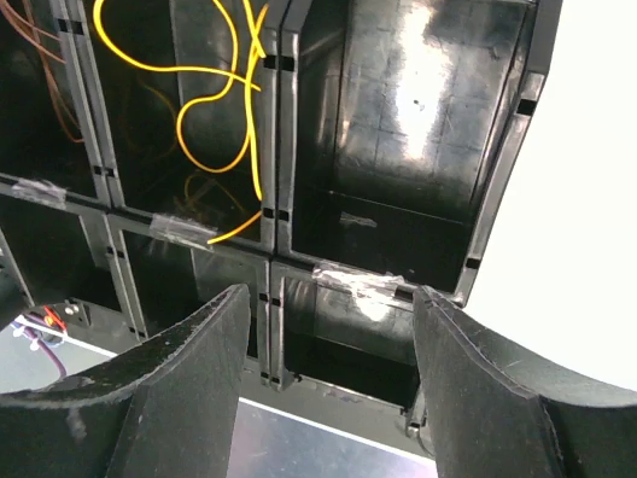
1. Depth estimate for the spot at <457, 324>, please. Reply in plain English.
The image puts the spot at <457, 324> at a depth of 0.106 m.
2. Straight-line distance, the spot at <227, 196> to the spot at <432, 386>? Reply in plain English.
The distance of the spot at <227, 196> from the spot at <432, 386> is about 0.253 m.
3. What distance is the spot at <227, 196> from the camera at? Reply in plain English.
The distance from the camera to the spot at <227, 196> comes out to 0.343 m.
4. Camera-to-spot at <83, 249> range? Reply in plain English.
The distance between the lens and the spot at <83, 249> is 0.479 m.
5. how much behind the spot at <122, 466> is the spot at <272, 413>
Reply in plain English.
Depth-wise, the spot at <272, 413> exceeds the spot at <122, 466> by 0.484 m.
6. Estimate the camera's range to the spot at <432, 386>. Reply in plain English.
The distance from the camera to the spot at <432, 386> is 0.118 m.
